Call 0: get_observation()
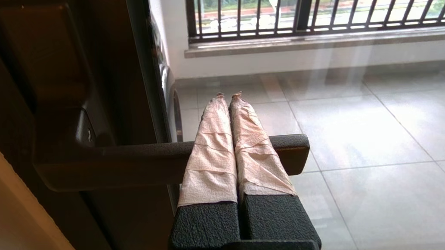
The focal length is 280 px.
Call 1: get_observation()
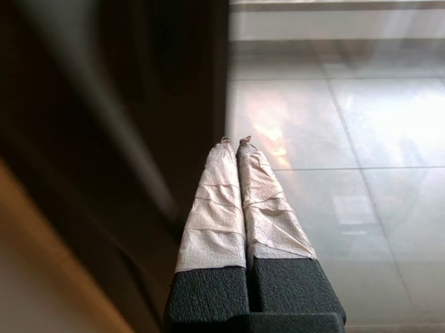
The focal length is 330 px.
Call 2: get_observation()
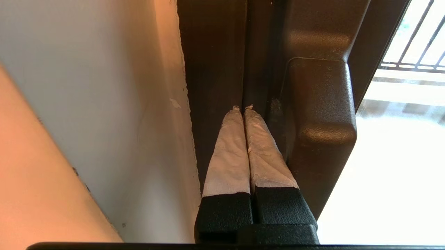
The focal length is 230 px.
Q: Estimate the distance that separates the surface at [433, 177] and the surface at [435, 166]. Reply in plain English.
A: I get 0.09 m.
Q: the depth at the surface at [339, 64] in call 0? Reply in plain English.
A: 2.02 m.
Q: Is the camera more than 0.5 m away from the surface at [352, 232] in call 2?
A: Yes.
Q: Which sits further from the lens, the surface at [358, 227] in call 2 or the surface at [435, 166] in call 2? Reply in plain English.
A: It's the surface at [435, 166] in call 2.
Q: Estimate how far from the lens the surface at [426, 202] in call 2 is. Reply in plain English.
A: About 1.20 m.
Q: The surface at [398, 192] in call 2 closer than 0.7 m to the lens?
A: No.
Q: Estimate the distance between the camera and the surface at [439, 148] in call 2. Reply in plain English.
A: 1.47 m.
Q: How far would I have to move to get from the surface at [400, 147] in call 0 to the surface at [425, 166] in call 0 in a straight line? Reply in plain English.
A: approx 0.15 m
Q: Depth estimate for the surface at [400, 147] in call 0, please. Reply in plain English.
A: 1.59 m from the camera.
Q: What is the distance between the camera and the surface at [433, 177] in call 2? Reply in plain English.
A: Somewhere near 1.31 m.
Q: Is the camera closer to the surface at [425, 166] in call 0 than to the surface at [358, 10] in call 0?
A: Yes.
